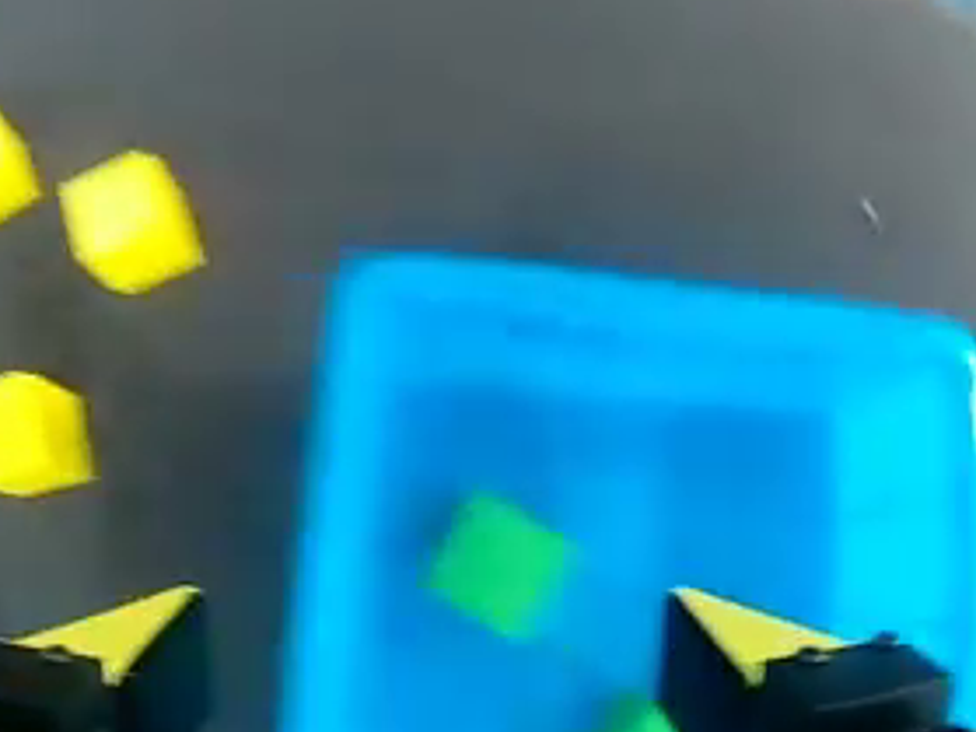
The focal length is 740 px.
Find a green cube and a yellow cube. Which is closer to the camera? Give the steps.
Green cube: at (501, 565), depth ≈ 18.4 cm
Yellow cube: at (131, 222), depth ≈ 21.1 cm
Comparison: 18.4 < 21.1
Answer: green cube
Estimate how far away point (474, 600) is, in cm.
18.2
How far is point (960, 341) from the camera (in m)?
0.167
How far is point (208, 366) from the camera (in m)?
0.230
